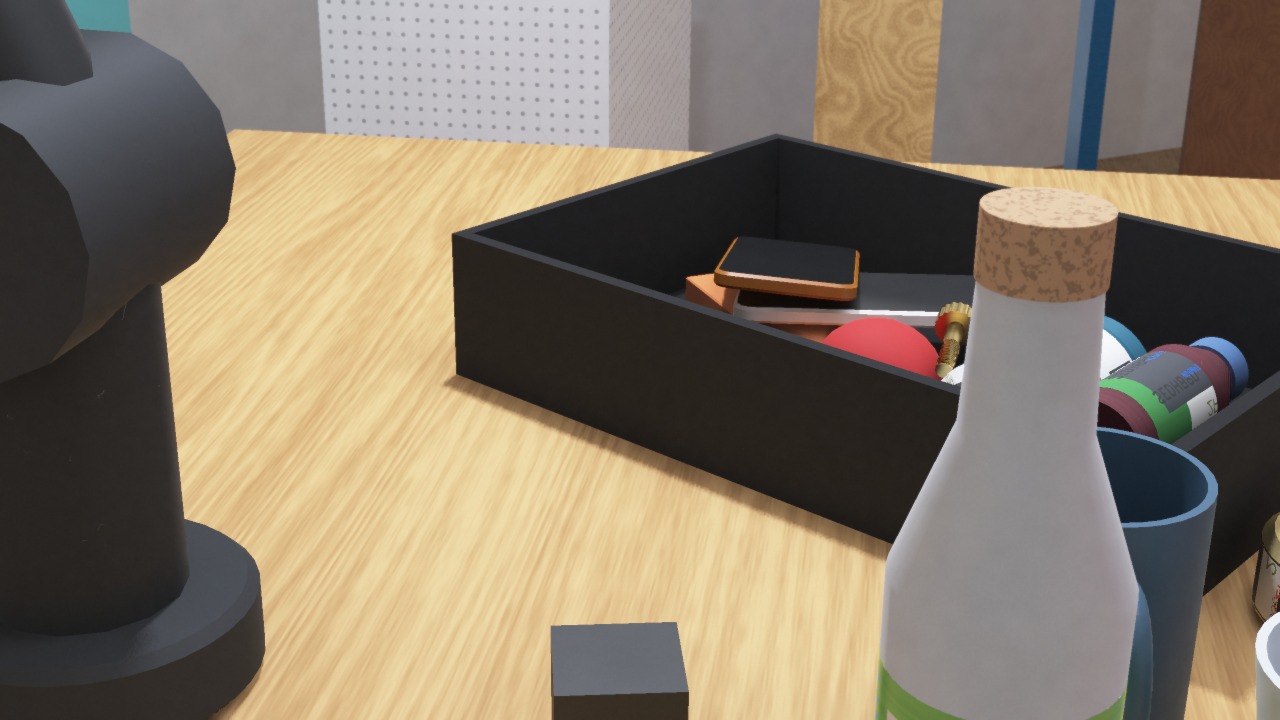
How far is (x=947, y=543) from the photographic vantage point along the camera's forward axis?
0.40m

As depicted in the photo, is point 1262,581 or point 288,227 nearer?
point 1262,581

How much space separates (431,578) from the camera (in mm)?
696

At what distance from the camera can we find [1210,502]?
0.54m

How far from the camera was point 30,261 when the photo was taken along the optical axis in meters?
0.52

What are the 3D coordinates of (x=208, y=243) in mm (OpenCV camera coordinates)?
(-150, -40, 608)

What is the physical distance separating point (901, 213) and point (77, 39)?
543mm

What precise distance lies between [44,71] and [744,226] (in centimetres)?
55.2

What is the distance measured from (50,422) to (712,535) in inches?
11.17

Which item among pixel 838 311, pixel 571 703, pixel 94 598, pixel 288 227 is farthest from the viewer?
pixel 288 227

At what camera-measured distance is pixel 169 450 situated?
0.60 meters

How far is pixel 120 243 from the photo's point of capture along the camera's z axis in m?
0.53

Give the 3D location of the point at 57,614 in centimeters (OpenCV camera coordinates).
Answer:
(-19.4, 8.5, 58.4)

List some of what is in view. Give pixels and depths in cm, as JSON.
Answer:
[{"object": "bolt", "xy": [951, 334], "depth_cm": 77.6}]

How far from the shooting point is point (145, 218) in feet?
1.78

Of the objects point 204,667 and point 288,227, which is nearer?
point 204,667

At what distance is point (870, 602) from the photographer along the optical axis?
0.68 meters

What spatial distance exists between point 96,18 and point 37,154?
1.48 m
